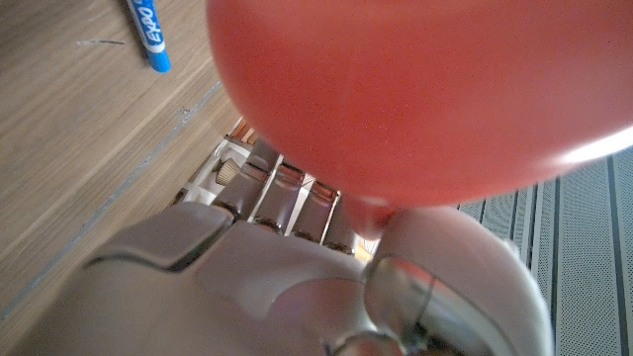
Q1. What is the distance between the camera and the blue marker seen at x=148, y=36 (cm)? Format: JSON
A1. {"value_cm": 18.9}

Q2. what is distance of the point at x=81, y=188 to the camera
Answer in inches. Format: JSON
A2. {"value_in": 9.6}

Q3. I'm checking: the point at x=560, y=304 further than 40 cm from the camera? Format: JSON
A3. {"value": true}

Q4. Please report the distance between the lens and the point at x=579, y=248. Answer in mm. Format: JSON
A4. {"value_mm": 1105}

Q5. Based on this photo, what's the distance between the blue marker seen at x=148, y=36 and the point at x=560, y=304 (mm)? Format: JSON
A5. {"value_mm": 1697}

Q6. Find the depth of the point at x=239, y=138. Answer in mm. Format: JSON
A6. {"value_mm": 662}

